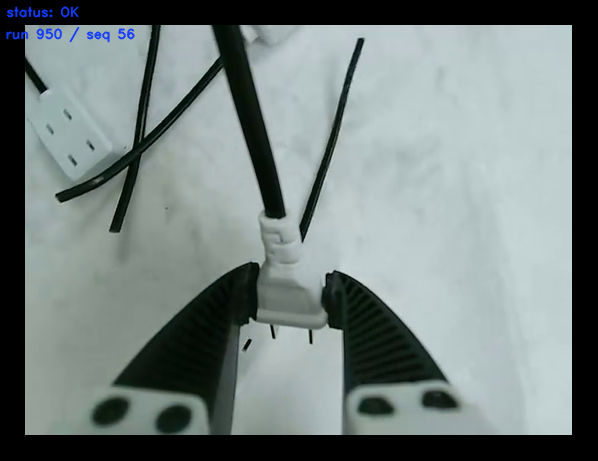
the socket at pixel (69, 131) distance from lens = 20.6 cm
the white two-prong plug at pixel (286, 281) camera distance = 12.4 cm
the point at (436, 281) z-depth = 18.9 cm
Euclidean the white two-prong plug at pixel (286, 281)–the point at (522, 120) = 14.5 cm
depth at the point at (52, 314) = 22.4 cm
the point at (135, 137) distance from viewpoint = 21.5 cm
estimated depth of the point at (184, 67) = 21.8 cm
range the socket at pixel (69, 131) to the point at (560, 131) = 24.6 cm
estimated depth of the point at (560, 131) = 18.3 cm
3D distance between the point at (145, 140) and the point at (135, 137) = 0.8 cm
